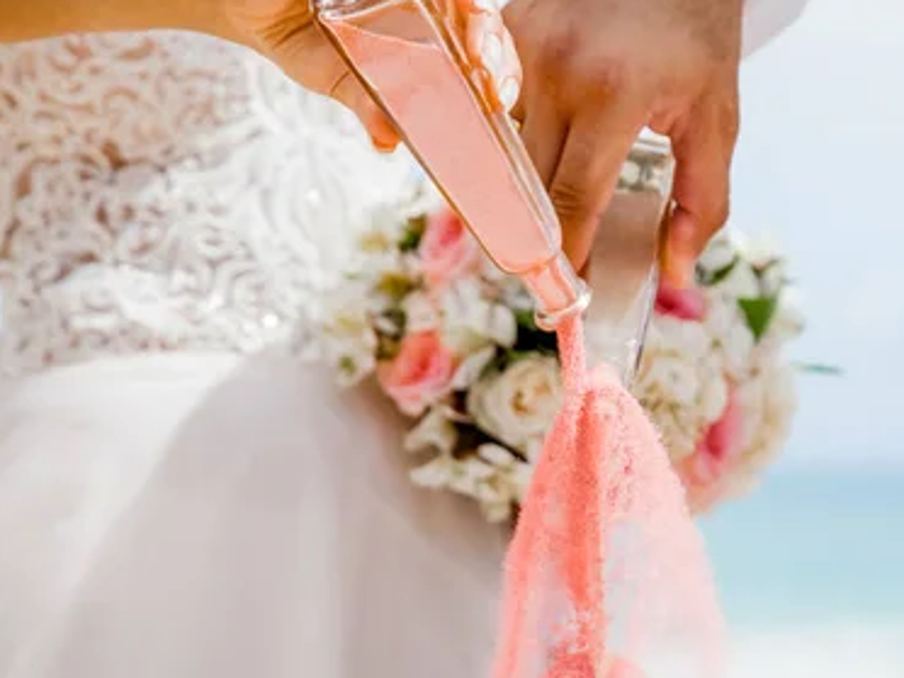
**The pink rose @ (715, 455) or the clear glass container @ (630, 256): which one is nearer the camera?
A: the pink rose B: the clear glass container**
B

**From where this photo was taken, how far away is the bridal bouquet @ (516, 375)?
A: 2.3 feet B: 5.1 feet C: 1.1 feet**
B

**The point at (676, 353) and the point at (667, 200): which is further from the camera?
A: the point at (667, 200) B: the point at (676, 353)**
B

**Determine the distance from the bridal bouquet @ (516, 375) to the pink rose @ (715, 455).
A: 0.2 feet B: 0.1 feet C: 0.3 feet D: 0.5 feet**
D

**What is the distance between the camera and the point at (460, 465)?
A: 8.3 feet B: 5.2 feet**
B

**distance camera the white rose @ (679, 397)
A: 5.1 feet B: 3.6 feet**
A

